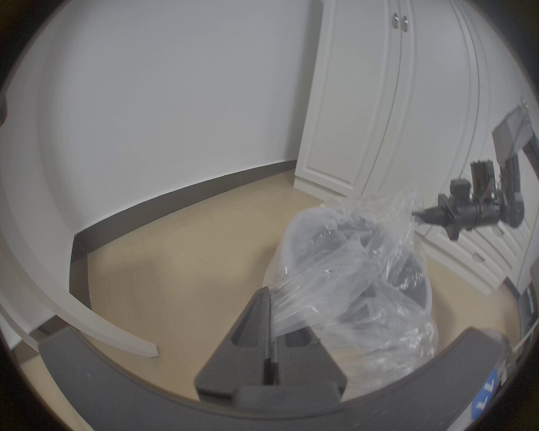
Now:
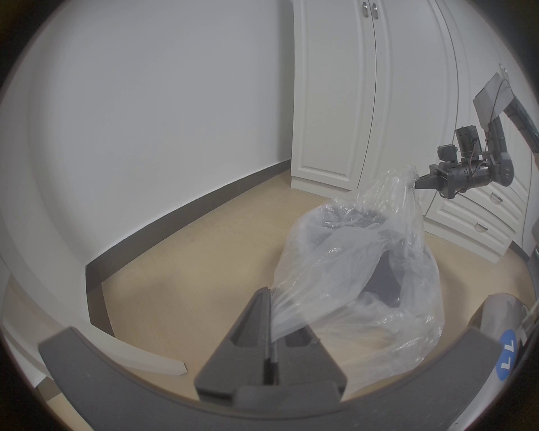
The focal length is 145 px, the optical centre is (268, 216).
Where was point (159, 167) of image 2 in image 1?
[162, 146]
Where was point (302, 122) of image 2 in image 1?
[314, 123]
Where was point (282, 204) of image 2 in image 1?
[281, 202]
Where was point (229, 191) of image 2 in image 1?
[229, 182]
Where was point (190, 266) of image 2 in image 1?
[177, 251]
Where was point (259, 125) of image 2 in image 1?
[271, 119]
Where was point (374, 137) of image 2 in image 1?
[385, 149]
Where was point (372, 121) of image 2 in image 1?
[384, 133]
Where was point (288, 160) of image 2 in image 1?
[294, 160]
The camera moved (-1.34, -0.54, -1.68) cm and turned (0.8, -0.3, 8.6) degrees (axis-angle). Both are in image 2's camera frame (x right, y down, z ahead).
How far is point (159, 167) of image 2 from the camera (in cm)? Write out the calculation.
Match in image 1: (162, 146)
Lens distortion: too large to triangulate
Estimated depth: about 43.6 cm
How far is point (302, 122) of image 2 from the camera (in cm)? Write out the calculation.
Match in image 1: (314, 123)
Lens distortion: too large to triangulate
Estimated depth: about 67.8 cm
